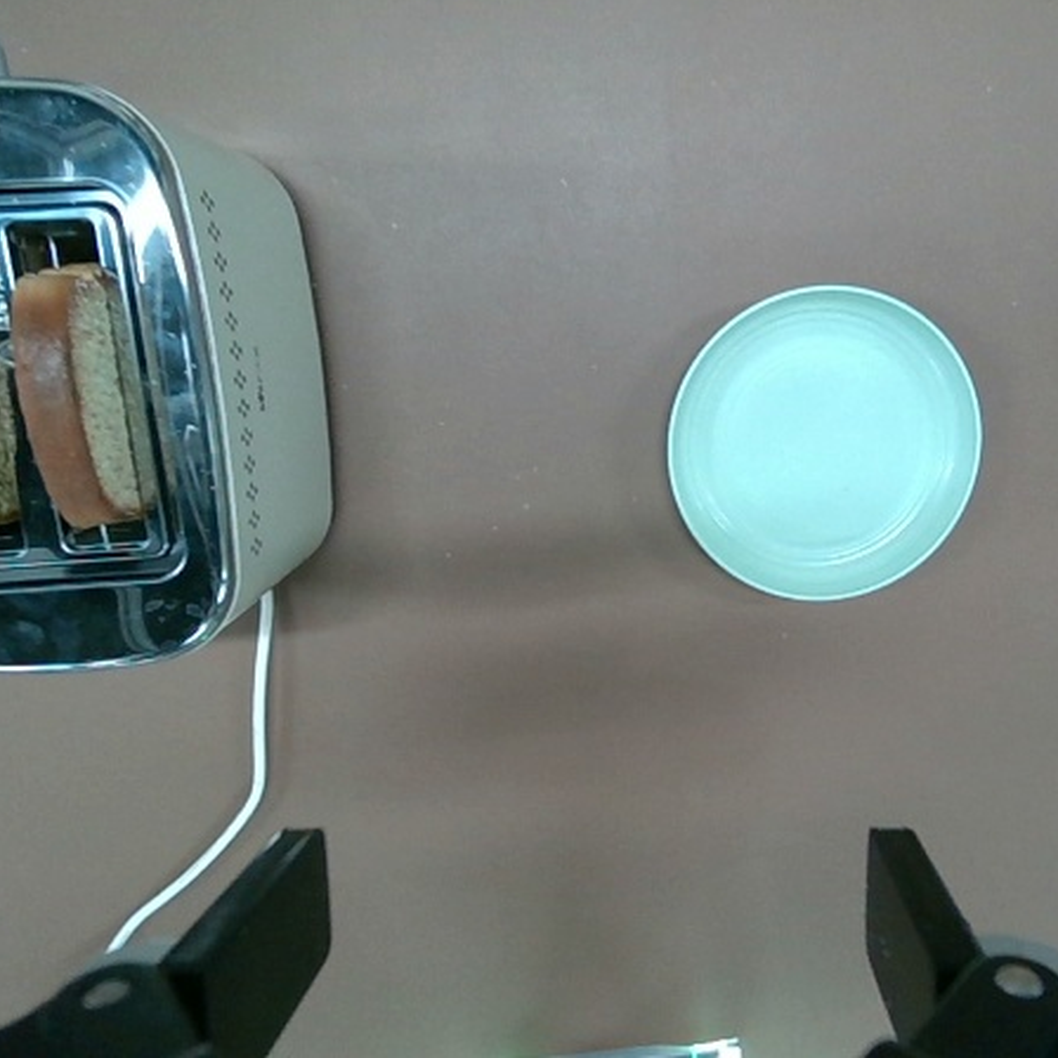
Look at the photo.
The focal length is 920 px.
After a vertical flip (top swapped with bottom), which half of the image would the pale crust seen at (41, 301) be in, right or left?
a: right
b: left
Answer: b
To keep a napkin apart from the toaster, which side of the photo, left or right, should it be placed on?
a: left
b: right
Answer: b
Which vertical edge of the frame is not the closest one to the toaster, right or left?
a: right
b: left
Answer: a
